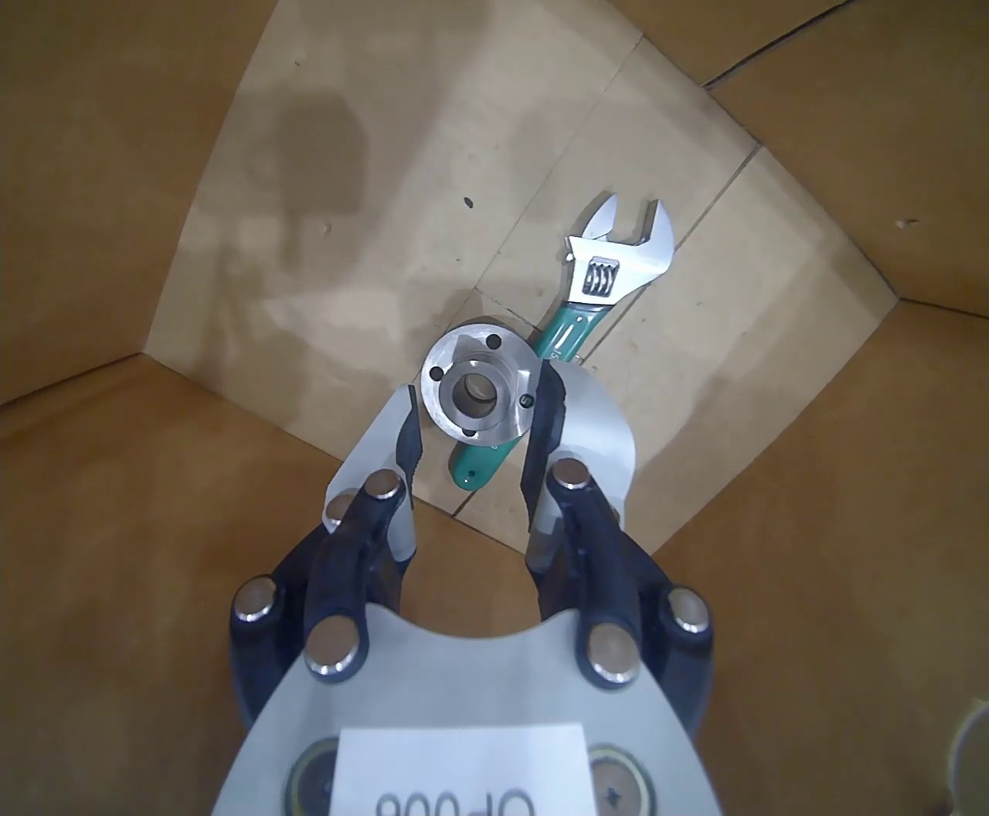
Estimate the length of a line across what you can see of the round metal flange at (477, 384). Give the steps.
True span ≈ 5.5 cm
Edge pixels: (469, 444), (487, 323)
Span in the image = √((487 − 469)² + (444 − 323)²) = 122 px
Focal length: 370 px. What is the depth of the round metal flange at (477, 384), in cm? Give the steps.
Depth = focal length × true span ÷ span in the image = 370 × 5.5 ÷ 122 = 16.7 cm
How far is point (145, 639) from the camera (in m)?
0.097
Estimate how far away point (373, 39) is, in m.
0.128
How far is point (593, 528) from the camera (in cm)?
7.7
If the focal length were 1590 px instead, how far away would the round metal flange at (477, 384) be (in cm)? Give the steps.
Depth = focal length × true span ÷ span in the image = 1590 × 5.5 ÷ 122 = 71.7 cm
